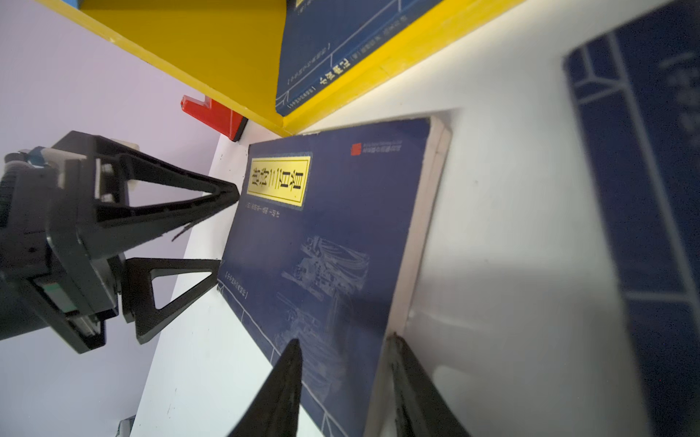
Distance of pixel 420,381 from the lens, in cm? 7.1 cm
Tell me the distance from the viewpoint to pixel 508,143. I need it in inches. 3.1 in
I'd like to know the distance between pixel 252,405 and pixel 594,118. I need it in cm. 11.4 cm
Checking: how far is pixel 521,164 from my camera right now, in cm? 7.4 cm
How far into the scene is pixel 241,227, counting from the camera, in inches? 8.4 in
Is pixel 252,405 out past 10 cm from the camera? no
